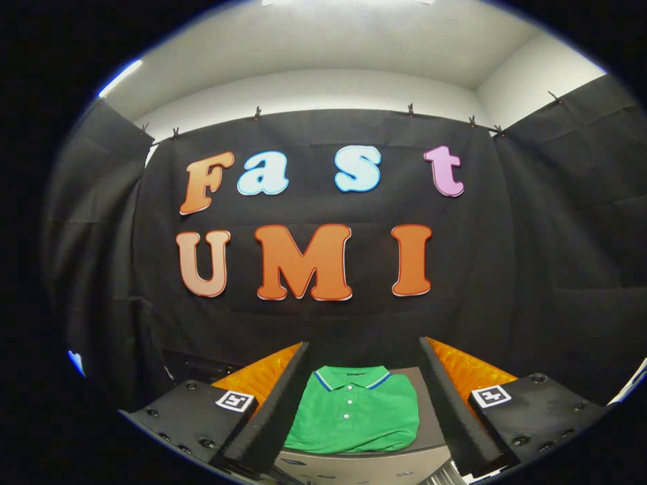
[INFO] sensor-to-spot at (x=266, y=161) distance: 983 mm
[INFO] direct distance the spot at (x=266, y=161)–the spot at (x=474, y=279): 1222 mm
[INFO] the spot at (x=328, y=271) z-depth: 901 mm
[INFO] the spot at (x=269, y=300) distance from lens: 893 mm
[INFO] depth at the spot at (x=474, y=279): 888 mm
[INFO] viewer distance to the spot at (x=390, y=237): 921 mm
